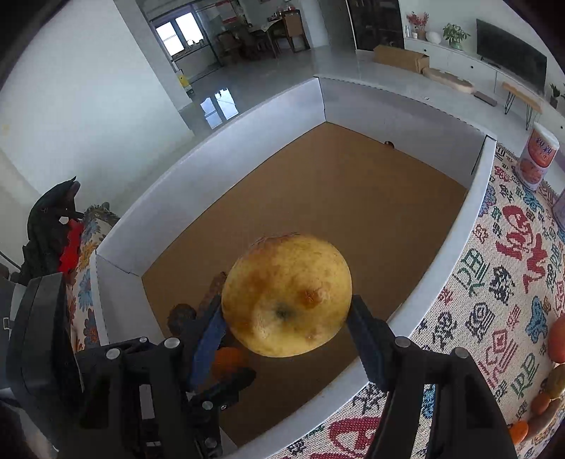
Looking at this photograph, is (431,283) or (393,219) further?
(393,219)

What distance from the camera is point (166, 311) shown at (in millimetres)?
253

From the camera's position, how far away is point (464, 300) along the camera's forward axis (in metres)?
0.170

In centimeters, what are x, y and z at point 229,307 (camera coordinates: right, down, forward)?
(-2.8, 3.3, 10.5)

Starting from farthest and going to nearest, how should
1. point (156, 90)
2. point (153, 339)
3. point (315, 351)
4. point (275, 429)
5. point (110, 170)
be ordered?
point (110, 170) → point (156, 90) → point (153, 339) → point (315, 351) → point (275, 429)

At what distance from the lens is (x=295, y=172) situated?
312mm

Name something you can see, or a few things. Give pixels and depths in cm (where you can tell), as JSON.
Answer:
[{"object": "box", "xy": [212, 148], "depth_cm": 26.5}, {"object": "large yellow fruit", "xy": [286, 295], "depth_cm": 9.7}, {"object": "patterned tablecloth", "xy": [494, 282]}]

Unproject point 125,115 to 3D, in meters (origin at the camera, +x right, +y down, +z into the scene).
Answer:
(-1.237, -0.983, 1.113)

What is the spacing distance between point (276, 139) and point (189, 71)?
5085 millimetres

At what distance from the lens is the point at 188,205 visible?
293 mm

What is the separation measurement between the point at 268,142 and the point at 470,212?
29.7 centimetres

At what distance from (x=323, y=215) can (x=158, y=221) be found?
228 millimetres

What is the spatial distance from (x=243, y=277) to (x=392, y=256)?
17.4 centimetres

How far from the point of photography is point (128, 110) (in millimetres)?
1100

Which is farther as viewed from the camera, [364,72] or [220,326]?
[364,72]

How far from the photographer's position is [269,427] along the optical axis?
158 millimetres

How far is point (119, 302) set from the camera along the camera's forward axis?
208 mm

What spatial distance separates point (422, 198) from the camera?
23.7cm
